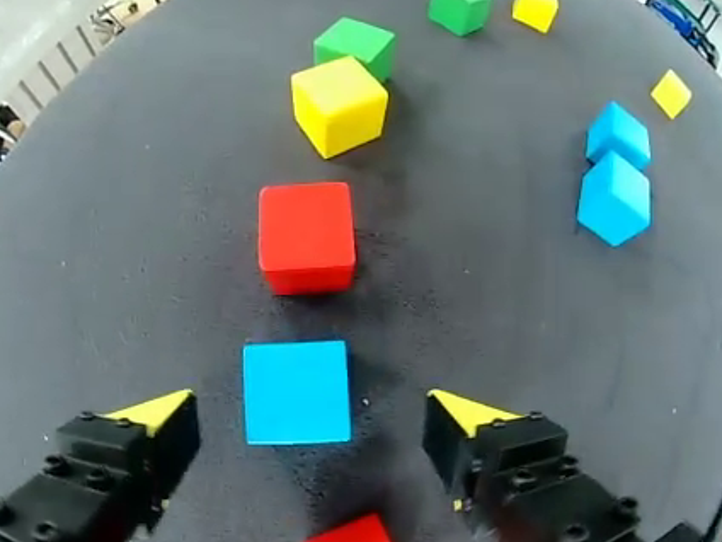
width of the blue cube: 1.2 inches
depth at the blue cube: 3.8 inches
